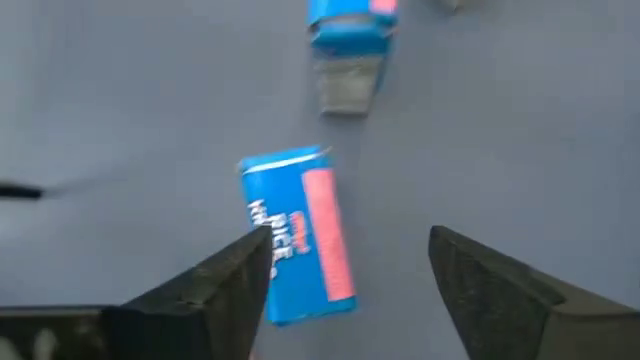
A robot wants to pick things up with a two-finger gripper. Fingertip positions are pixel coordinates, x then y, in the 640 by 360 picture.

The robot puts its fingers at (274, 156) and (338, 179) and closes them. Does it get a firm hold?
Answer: No

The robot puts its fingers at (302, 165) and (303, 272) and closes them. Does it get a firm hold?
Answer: No

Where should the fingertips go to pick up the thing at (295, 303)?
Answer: [[249, 243], [363, 216]]

